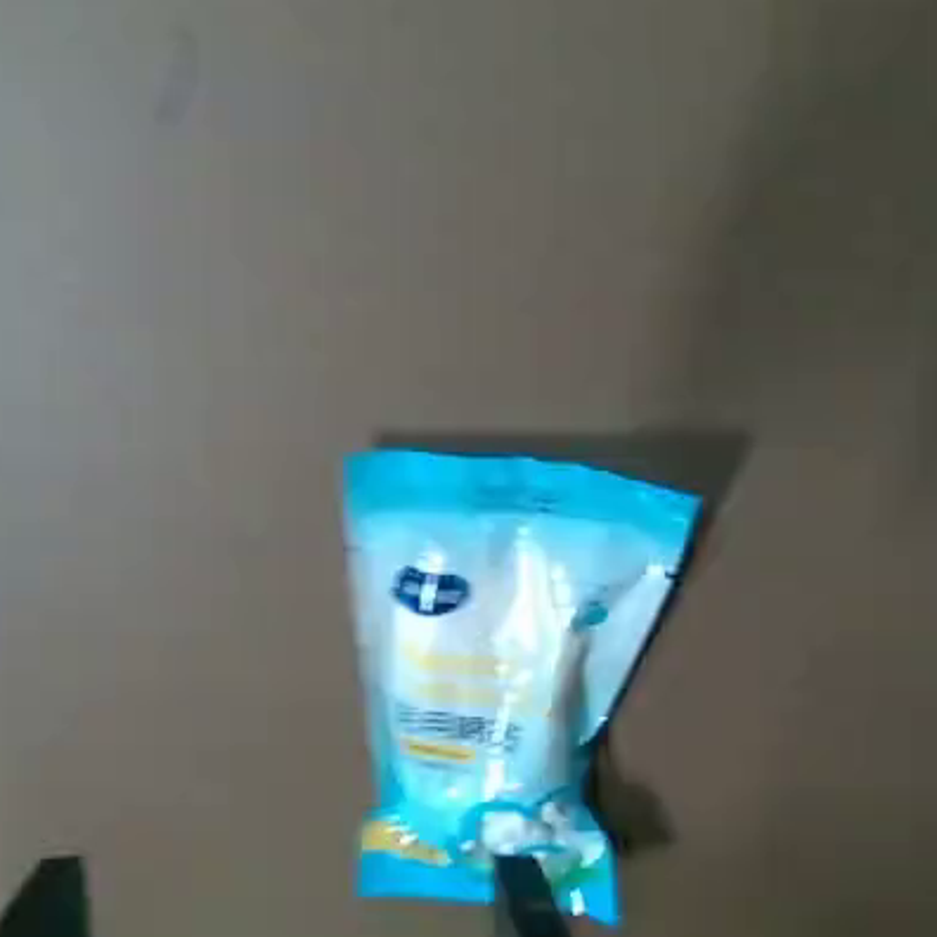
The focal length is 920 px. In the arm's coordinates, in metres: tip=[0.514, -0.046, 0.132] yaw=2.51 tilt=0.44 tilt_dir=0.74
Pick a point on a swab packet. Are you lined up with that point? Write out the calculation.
Swab packet: at (514, 578)
Spot straight below the gripper: (354, 528)
Gap right in the picture: about 0.046 m
Gap up in the picture: about -0.014 m
Picture right, in the arm's axes = (cos(yaw), sin(yaw)) = (cos(2.51), sin(2.51)) = (-0.807, 0.590)
Picture up, in the arm's axes = (-sin(yaw), cos(yaw)) = (-0.590, -0.807)
Move = gap right * picture right + gap up * picture up = 0.046 * (-0.807, 0.590) + (-0.014) * (-0.590, -0.807) = (-0.029, 0.038) m
New position = tip + move = (0.514, -0.046) + (-0.029, 0.038) = (0.485, -0.008) m
Length of the move = sqrt((-0.029)^2 + 0.038^2) = 0.048 m
Lined up (within 0.02 m)? 0.048 >= 0.02, so no
